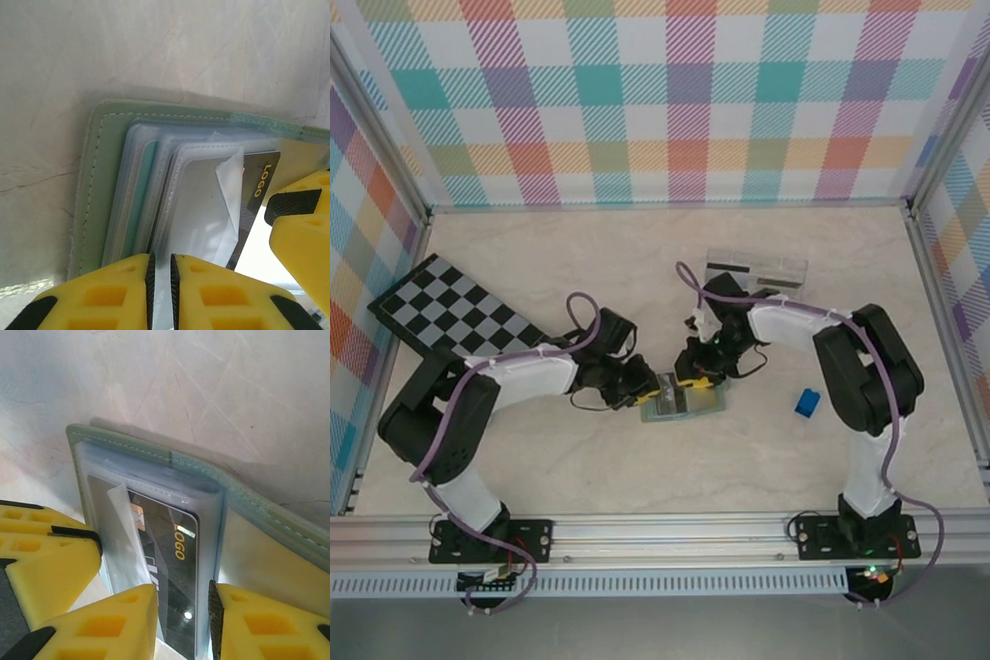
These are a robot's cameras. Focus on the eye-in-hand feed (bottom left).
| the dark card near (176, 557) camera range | 97 mm |
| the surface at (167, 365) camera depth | 85 mm |
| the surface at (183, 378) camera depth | 83 mm |
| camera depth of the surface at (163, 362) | 86 mm |
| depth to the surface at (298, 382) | 63 mm |
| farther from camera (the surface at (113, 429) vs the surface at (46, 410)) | the surface at (46, 410) |
